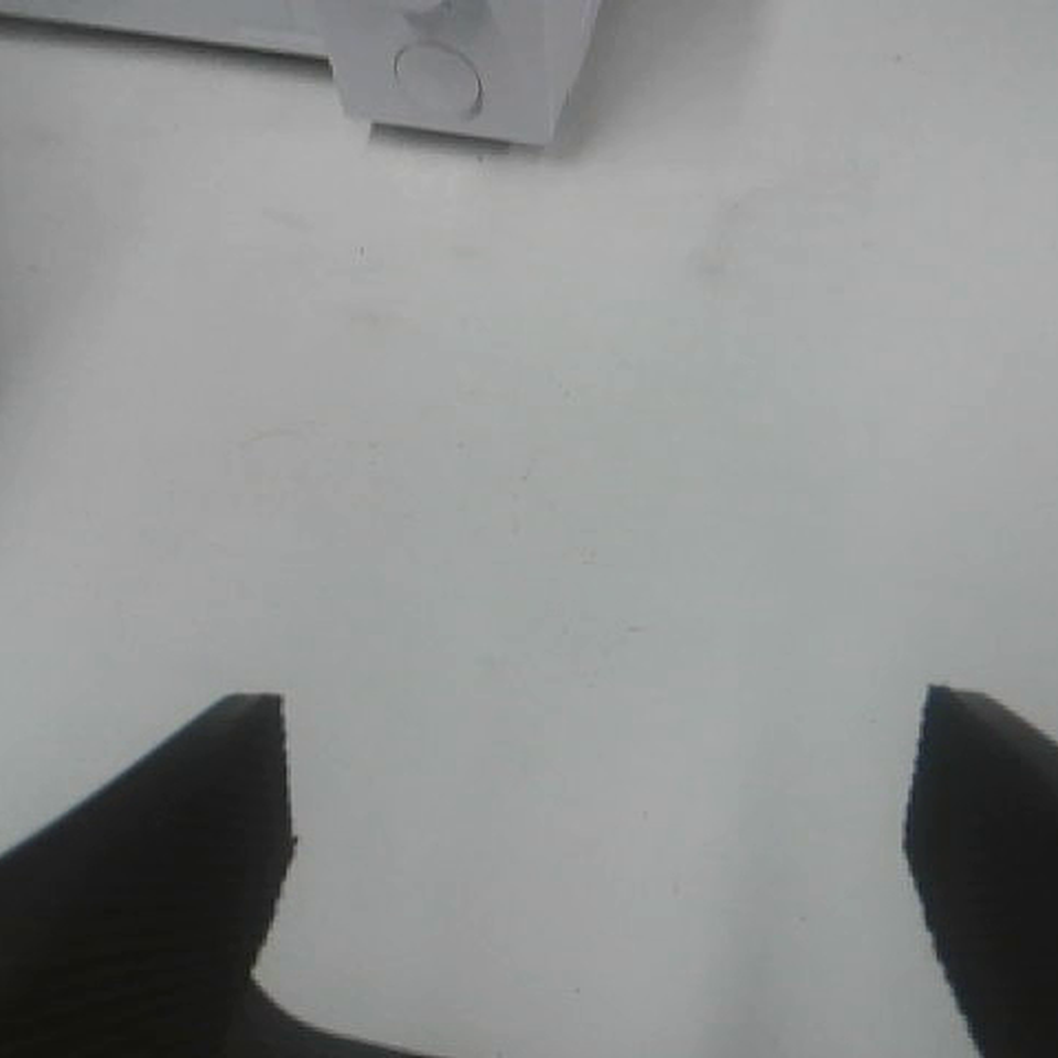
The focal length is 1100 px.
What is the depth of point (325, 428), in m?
0.419
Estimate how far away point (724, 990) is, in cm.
32.8
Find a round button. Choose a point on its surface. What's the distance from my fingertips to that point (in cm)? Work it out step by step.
Where the fingertips would meet: pixel (601, 773), depth ≈ 12.0 cm
Round button: pixel (437, 78), depth ≈ 44.7 cm
Ahead = object depth - fingertip depth = 44.7 - 12.0 = 32.7 cm
Right of the fingertips ≈ -6.6 cm
Down from the fingertips ≈ -19.7 cm
Straight-line distance = √(ahead² + right² + down²) = √(32.7² + (-6.6)² + (-19.7)²) = 38.7 cm
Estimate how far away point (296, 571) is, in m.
0.391
